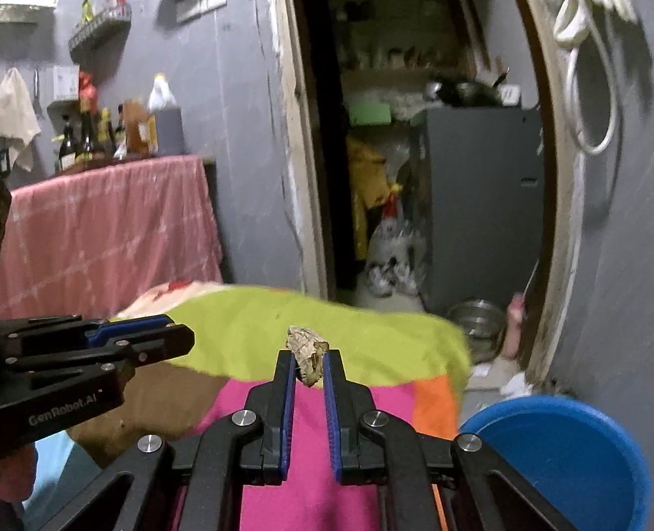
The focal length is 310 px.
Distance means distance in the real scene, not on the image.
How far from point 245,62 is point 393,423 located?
0.84 meters

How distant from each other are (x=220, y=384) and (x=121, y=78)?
1051 millimetres

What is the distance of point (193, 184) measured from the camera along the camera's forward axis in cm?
65.9

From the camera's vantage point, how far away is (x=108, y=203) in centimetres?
42.2

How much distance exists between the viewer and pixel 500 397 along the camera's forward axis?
0.79 metres

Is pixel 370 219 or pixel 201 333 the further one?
pixel 370 219

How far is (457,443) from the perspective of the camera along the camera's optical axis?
6.1cm

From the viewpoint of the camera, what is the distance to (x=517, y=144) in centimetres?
89.1

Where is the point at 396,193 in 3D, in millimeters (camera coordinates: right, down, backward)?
(383, -394, -1618)

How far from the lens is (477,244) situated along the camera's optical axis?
3.411 ft

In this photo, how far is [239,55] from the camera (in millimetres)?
643

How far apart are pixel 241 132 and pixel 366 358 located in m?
0.68

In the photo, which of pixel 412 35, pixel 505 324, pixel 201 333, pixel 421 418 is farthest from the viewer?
pixel 412 35

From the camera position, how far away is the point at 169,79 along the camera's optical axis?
0.69 m

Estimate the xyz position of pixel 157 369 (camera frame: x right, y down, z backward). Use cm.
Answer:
(-18.0, 11.0, -27.7)

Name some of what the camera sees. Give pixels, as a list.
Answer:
- blue tub (571,466)

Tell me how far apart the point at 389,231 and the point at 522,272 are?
2.524 ft

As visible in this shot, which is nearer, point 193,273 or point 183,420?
point 183,420
